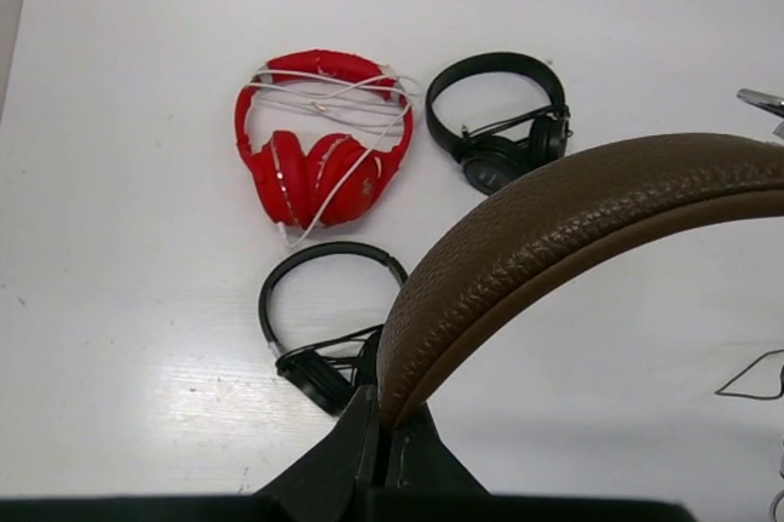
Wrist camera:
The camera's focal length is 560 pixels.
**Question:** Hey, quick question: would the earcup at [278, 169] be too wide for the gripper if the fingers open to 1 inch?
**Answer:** yep

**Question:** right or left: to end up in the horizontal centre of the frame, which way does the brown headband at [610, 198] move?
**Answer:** left

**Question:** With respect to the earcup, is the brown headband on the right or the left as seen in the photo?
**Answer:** right

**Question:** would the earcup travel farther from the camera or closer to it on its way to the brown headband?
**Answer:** closer

